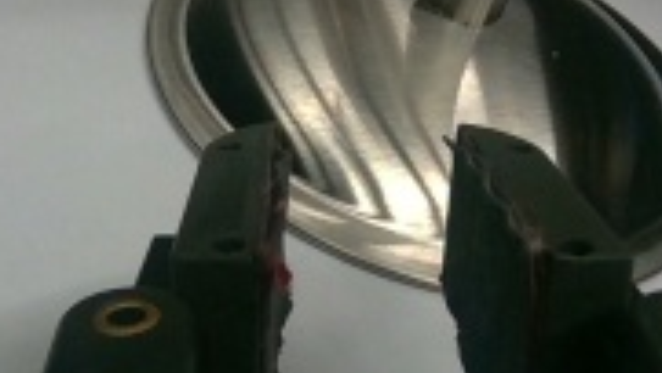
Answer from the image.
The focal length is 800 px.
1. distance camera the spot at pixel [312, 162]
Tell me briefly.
The depth of the spot at pixel [312, 162] is 16.9 cm.
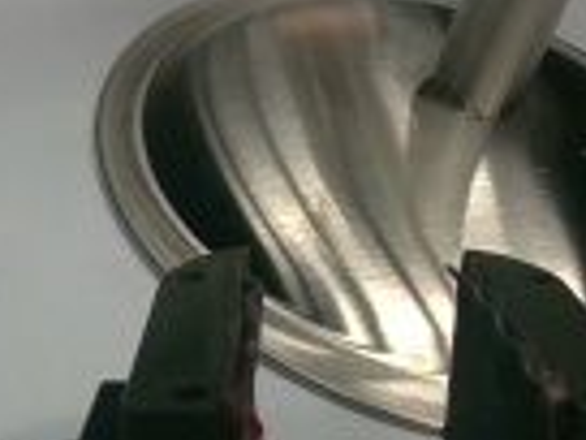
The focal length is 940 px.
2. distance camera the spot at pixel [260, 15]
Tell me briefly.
The depth of the spot at pixel [260, 15] is 23.1 cm.
